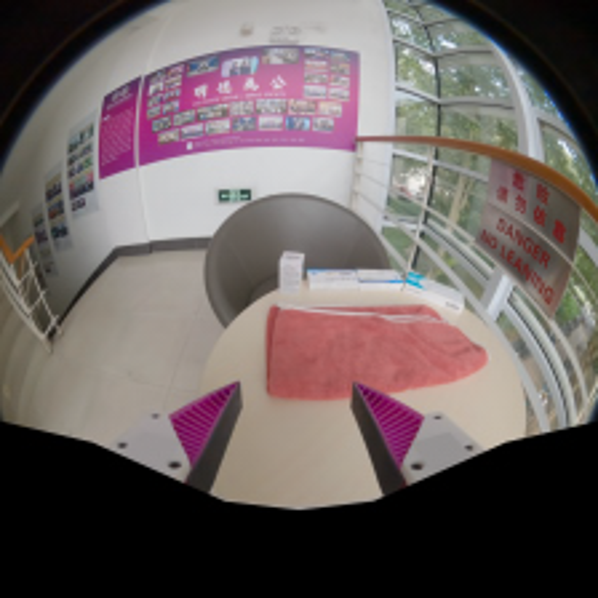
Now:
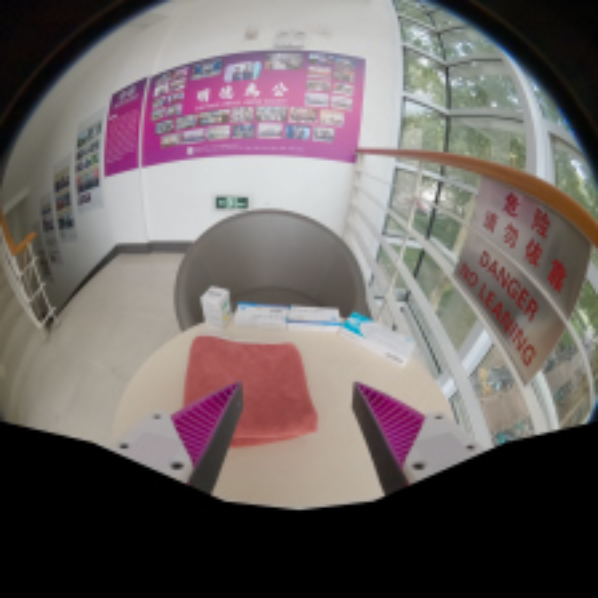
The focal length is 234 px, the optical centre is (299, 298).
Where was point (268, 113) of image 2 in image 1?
[268, 106]
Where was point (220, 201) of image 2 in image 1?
[222, 195]
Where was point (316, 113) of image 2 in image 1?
[315, 105]
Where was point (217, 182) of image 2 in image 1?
[219, 176]
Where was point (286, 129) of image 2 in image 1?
[287, 121]
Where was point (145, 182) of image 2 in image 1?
[143, 182]
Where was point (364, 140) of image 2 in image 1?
[362, 129]
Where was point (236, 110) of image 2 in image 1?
[235, 104]
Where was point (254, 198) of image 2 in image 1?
[257, 190]
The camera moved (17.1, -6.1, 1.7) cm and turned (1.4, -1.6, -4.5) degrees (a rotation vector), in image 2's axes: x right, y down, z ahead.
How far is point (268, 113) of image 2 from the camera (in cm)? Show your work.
Same point in image 1: (268, 106)
Lens distortion: too large to triangulate
Depth by eye ~ 156.8 cm
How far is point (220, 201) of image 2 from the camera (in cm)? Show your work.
Same point in image 1: (222, 195)
Lens distortion: too large to triangulate
Depth by eye ~ 210.4 cm
